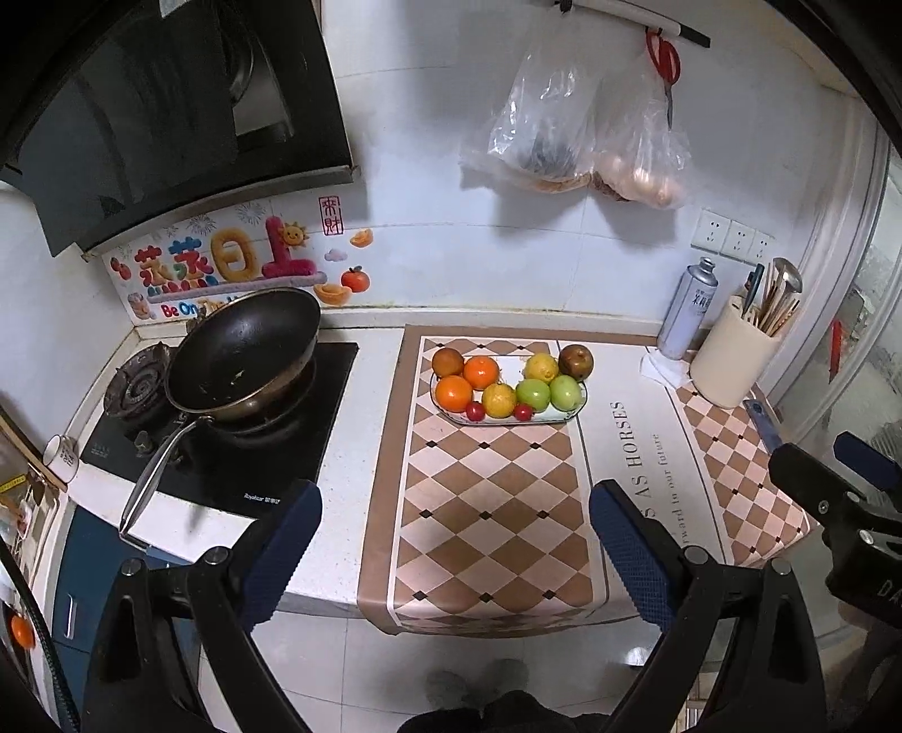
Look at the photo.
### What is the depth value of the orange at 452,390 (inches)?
approx. 21.2 inches

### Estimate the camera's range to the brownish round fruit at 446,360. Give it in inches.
approx. 22.4 inches

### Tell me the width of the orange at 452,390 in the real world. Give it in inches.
approx. 2.3 inches

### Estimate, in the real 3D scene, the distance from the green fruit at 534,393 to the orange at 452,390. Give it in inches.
approx. 5.1 inches

